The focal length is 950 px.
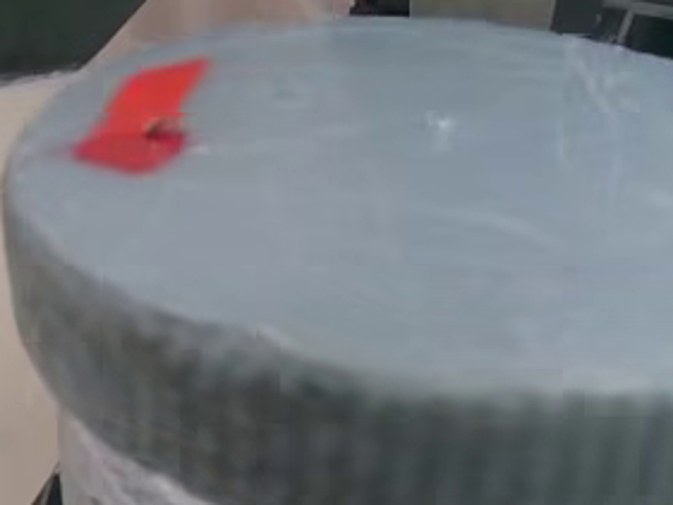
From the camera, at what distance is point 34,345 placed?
0.054 meters

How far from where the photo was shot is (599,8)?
109 mm

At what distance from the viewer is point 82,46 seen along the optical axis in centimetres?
8.8

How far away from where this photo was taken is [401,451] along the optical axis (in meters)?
0.049

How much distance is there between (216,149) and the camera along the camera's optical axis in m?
0.058

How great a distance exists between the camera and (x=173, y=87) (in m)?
0.063

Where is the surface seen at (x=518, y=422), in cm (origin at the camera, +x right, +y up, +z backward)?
(0.9, -0.9, -4.8)

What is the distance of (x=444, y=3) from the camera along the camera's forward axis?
0.376 feet

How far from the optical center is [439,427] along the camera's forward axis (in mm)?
49

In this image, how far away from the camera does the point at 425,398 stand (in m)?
0.048

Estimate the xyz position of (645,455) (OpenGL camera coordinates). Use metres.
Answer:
(0.016, -0.011, -0.050)
